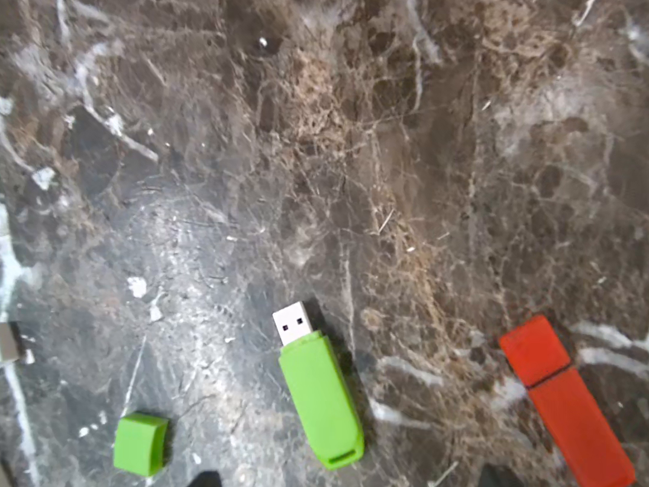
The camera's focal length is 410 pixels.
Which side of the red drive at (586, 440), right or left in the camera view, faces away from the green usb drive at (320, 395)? right
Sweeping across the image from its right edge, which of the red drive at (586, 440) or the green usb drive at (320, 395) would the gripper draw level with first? the red drive
